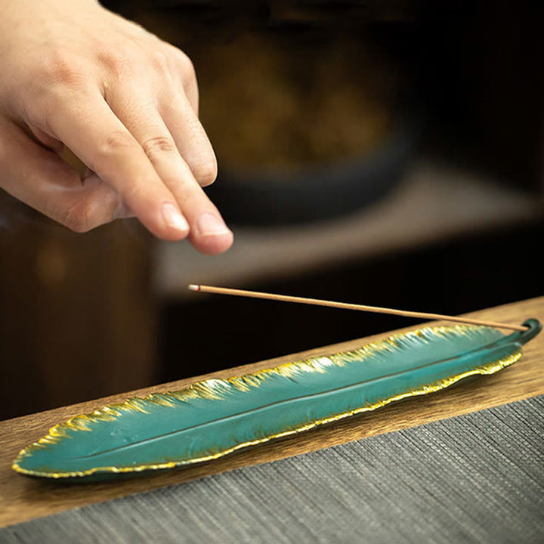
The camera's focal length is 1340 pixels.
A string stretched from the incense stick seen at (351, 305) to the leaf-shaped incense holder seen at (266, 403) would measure 2.4 inches.
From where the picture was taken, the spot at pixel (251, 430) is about 23.4 inches away.
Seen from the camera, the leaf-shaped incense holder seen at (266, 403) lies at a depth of 24.3 inches.
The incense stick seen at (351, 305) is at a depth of 24.6 inches.
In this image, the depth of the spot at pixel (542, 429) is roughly 24.1 inches.
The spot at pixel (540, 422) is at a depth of 24.3 inches.
